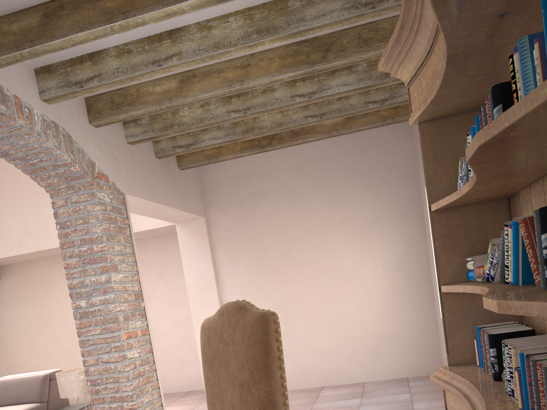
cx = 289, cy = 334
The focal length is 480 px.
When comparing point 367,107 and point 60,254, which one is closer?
point 367,107

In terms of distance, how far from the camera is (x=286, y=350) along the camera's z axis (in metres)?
5.92

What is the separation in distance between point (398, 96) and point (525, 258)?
12.3ft

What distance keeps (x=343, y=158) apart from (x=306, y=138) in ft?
2.36

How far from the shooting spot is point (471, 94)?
4.79ft

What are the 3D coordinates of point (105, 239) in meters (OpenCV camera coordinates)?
(-1.41, -0.72, 3.70)

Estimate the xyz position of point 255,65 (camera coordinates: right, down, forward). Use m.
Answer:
(-0.24, -1.88, 3.38)

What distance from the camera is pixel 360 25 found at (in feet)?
10.6

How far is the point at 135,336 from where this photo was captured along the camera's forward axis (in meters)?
3.94

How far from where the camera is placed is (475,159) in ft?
3.00

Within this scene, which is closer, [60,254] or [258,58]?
[258,58]

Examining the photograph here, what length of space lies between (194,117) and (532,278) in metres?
3.70

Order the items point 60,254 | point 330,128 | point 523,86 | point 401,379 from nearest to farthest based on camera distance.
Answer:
point 523,86 < point 330,128 < point 401,379 < point 60,254

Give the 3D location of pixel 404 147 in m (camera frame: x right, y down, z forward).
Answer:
(1.27, -2.08, 5.37)

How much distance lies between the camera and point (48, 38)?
253 centimetres

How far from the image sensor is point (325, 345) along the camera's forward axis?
5823mm

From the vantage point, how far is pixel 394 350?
5.67 metres

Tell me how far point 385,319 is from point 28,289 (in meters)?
5.34

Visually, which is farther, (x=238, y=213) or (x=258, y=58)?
(x=238, y=213)

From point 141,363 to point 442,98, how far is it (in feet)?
10.4

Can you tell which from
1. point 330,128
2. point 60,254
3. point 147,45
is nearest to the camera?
point 147,45

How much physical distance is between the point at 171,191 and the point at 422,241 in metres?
2.79

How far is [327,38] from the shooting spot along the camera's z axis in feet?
10.7
